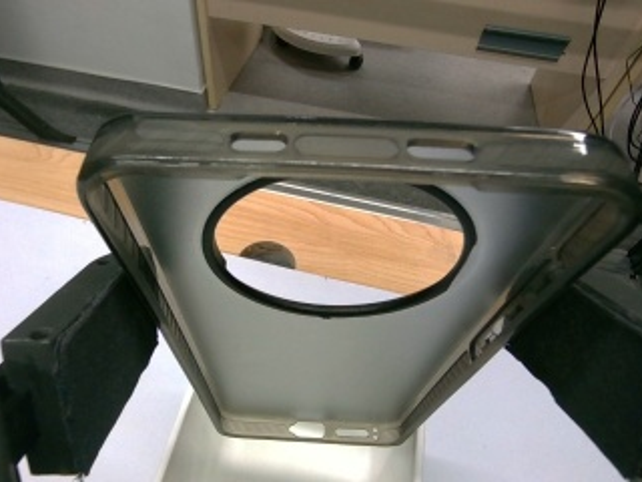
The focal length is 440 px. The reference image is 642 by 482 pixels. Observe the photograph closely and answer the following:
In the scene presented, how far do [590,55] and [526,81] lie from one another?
2.345 feet

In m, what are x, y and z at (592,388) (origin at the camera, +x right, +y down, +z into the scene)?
(0.045, 0.025, 0.076)

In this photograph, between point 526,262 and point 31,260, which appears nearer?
point 526,262

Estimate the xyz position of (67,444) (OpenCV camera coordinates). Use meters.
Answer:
(-0.039, 0.031, 0.064)

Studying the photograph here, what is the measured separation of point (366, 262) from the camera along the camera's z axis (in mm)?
366

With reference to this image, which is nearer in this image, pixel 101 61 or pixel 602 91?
pixel 602 91

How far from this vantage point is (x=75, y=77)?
5.053 feet

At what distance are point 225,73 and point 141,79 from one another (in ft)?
0.968

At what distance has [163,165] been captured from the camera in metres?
0.052

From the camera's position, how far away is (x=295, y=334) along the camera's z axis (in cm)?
9.2

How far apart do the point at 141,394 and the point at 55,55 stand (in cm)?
163.1

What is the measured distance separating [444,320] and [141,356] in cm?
6.1

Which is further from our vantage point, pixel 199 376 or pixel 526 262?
pixel 199 376

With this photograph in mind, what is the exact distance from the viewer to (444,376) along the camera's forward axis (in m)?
0.106

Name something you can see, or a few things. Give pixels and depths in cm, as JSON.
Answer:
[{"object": "translucent grey phone case", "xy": [350, 292], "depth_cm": 33.2}]

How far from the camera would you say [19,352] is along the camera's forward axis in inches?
2.31

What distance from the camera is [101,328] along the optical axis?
2.80 inches

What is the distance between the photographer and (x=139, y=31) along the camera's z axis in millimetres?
1332
